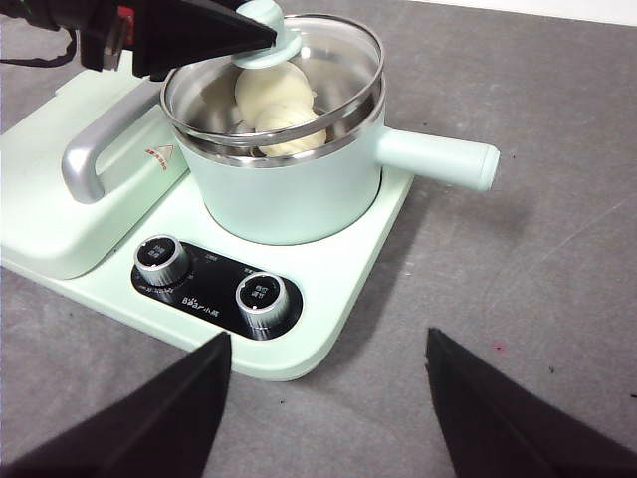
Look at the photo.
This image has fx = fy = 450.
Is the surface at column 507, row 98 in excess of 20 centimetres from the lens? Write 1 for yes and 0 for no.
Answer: 1
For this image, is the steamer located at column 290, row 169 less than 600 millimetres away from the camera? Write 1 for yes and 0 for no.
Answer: 1
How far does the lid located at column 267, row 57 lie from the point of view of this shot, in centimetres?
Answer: Around 29.1 centimetres.
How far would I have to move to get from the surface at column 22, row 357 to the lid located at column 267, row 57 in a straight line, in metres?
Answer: Around 0.300 metres.
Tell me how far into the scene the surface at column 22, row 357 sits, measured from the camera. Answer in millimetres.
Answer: Around 357 millimetres.
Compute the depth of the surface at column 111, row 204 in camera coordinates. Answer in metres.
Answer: Around 0.338 metres.
